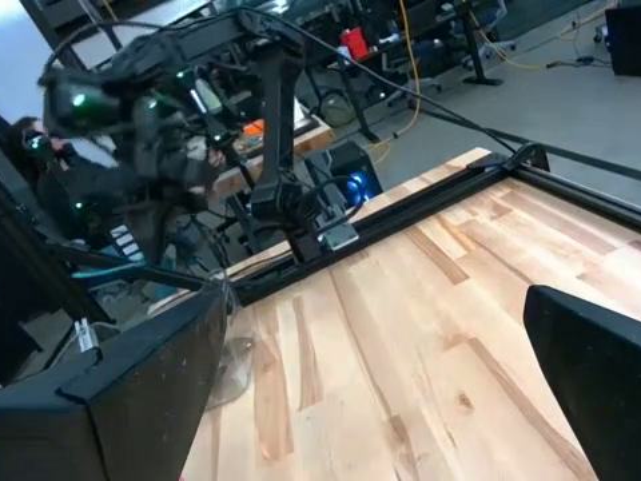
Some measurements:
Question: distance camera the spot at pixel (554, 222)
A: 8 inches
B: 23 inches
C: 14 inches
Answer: B: 23 inches

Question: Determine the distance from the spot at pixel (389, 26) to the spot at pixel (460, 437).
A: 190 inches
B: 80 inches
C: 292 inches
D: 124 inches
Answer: A: 190 inches

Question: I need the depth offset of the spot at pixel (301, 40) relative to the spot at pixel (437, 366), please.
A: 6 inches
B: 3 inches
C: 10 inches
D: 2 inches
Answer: C: 10 inches

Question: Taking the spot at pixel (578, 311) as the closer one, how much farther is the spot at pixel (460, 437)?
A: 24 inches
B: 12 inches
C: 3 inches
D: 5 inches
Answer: B: 12 inches

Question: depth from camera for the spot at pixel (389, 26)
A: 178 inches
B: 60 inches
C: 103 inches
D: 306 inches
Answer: A: 178 inches

